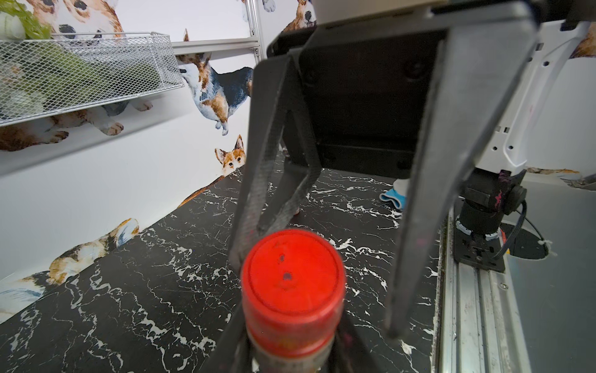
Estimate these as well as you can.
> Which of the point at (x=136, y=169) and the point at (x=272, y=70) is the camera farther from?
The point at (x=136, y=169)
> Which of the point at (x=318, y=36) and the point at (x=523, y=248) is the camera farther from?
The point at (x=523, y=248)
> Which of the point at (x=376, y=331) and the point at (x=115, y=52) is the camera farther from?
The point at (x=115, y=52)
> depth of the point at (x=90, y=60)
15.8 inches
> Estimate the true distance between the point at (x=318, y=36) and the point at (x=90, y=60).
20.9 inches
